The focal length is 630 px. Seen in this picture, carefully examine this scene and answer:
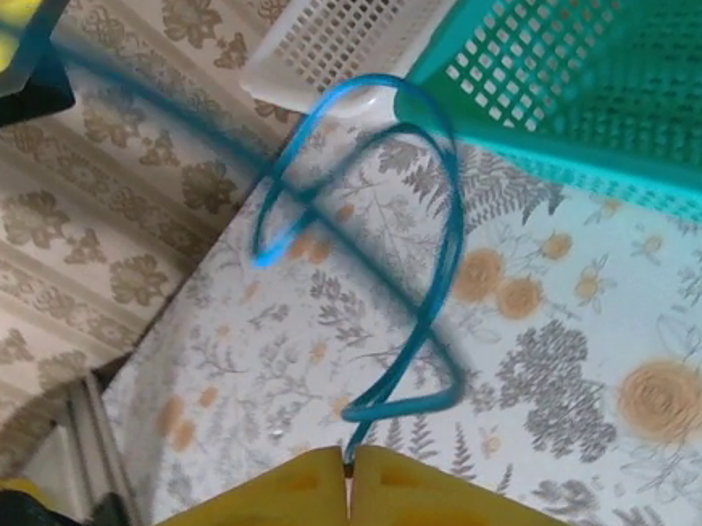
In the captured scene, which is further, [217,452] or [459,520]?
[217,452]

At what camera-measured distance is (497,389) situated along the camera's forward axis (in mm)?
366

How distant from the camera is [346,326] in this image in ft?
1.585

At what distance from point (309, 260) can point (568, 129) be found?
0.247 metres

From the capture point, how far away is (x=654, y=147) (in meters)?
0.372

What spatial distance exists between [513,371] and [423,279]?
109 millimetres

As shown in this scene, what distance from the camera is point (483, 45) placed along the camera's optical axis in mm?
405

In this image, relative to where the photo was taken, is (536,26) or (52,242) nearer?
(536,26)

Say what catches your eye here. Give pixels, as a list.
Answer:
- blue cable (442, 241)

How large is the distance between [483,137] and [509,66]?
125 mm

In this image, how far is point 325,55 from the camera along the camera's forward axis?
645mm

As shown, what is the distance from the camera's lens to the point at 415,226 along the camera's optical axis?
1.604 ft

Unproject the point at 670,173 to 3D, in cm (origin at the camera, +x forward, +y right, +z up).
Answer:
(23.5, 11.9, 3.4)

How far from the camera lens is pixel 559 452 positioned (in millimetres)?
323

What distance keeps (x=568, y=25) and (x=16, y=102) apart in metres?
0.387

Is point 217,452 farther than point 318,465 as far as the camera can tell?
Yes

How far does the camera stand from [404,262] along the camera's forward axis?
0.477 m

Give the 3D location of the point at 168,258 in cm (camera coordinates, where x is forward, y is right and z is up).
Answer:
(76.4, -22.2, 0.5)
